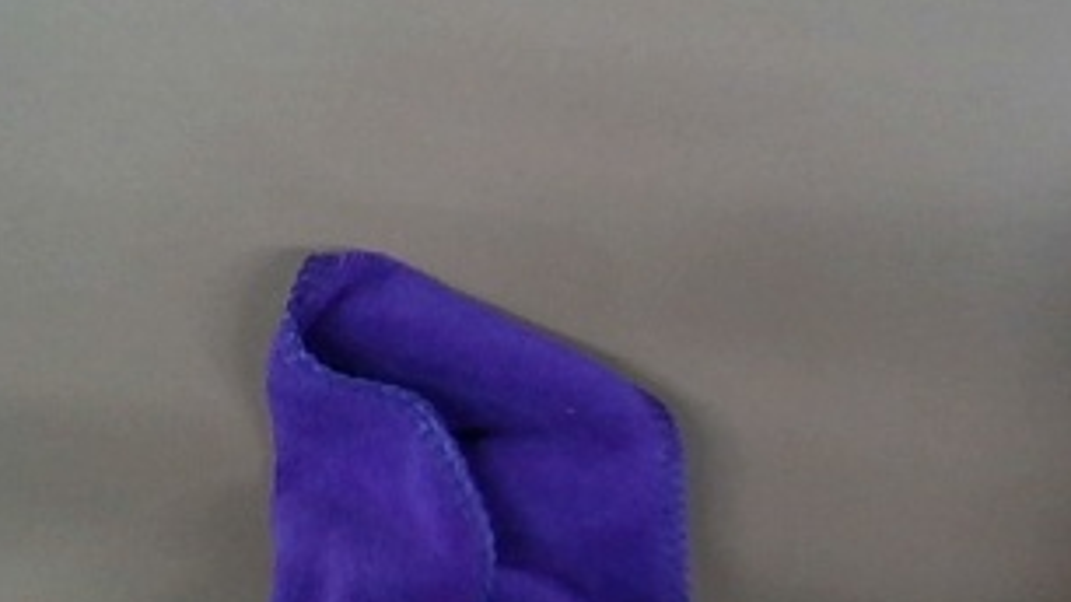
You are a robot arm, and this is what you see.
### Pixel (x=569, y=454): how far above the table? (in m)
0.021

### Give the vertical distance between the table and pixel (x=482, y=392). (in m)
0.017

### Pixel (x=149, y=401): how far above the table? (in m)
0.000

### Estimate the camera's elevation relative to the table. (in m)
0.292

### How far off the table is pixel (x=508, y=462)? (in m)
0.019

